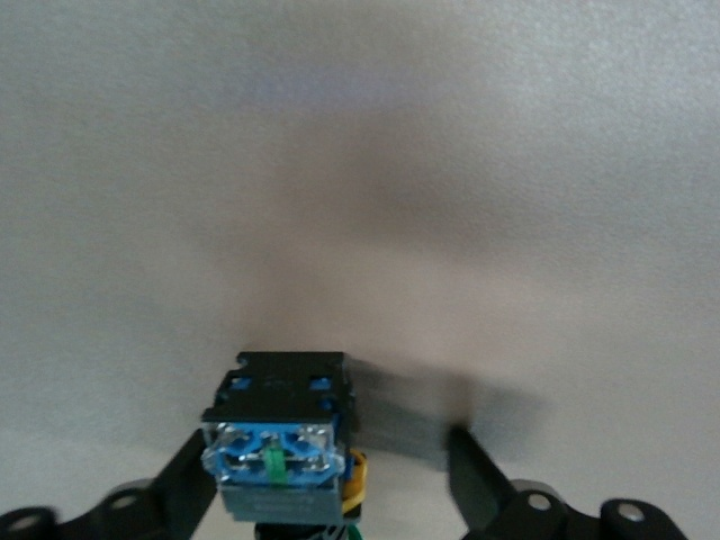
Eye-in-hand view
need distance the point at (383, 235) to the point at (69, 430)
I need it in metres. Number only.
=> 0.133
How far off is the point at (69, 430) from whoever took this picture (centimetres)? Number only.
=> 15.2
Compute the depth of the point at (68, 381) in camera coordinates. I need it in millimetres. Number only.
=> 141
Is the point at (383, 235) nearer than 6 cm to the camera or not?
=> No
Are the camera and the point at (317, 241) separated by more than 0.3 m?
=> No
